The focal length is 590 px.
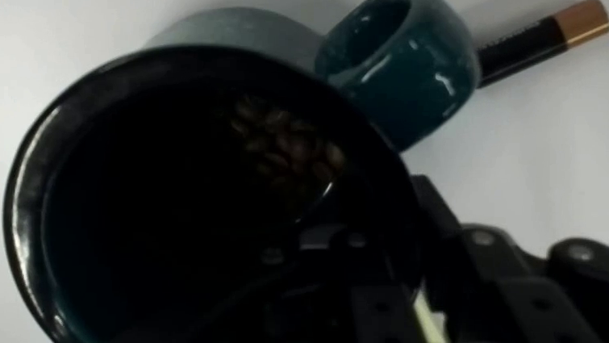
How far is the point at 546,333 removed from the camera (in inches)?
3.66

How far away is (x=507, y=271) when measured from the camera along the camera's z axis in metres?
0.117

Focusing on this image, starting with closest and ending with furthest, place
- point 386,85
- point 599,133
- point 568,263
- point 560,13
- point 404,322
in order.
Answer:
point 404,322, point 568,263, point 386,85, point 560,13, point 599,133

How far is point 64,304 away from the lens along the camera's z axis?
0.147 metres

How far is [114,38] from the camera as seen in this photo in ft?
0.689

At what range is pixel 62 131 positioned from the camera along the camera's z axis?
0.424 ft

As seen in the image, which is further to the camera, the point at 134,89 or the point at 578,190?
the point at 578,190

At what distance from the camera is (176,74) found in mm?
128

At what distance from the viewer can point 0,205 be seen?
238mm

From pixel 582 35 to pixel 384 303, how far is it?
0.475 ft

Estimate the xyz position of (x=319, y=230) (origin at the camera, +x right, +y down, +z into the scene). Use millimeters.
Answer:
(3, 13, 137)

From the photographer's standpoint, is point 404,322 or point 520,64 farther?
point 520,64

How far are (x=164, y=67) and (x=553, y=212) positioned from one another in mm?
178

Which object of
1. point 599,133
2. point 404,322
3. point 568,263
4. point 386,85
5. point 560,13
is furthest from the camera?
point 599,133

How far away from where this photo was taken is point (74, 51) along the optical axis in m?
0.212

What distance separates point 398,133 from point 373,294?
67 millimetres

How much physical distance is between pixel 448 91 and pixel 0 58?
0.163 meters

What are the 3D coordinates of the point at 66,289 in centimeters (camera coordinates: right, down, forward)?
(-6.0, 2.9, 14.8)

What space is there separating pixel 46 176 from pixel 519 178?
0.176m

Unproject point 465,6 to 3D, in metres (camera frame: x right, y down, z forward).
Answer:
(0.056, -0.058, 0.208)

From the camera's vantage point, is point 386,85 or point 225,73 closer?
point 225,73

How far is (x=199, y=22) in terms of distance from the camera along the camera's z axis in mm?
186
